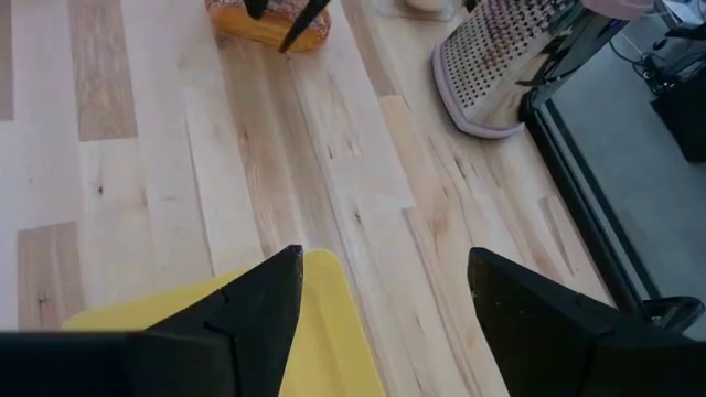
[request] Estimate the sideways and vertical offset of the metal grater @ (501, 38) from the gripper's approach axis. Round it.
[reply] Right by 15 cm / up by 9 cm.
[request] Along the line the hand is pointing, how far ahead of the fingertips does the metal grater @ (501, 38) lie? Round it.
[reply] 33 cm.
